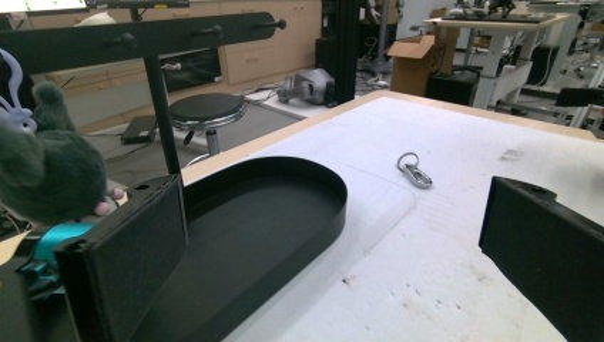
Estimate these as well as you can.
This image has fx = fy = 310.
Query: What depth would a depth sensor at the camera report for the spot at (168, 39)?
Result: 23.9 centimetres
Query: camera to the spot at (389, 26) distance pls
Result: 347.2 centimetres
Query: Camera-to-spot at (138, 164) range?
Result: 183.9 centimetres
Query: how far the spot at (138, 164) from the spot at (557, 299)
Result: 204.7 centimetres
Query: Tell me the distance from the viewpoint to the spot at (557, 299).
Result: 6.8 centimetres
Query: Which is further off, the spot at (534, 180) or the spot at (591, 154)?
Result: the spot at (591, 154)
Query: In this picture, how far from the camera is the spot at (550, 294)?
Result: 7.0 centimetres
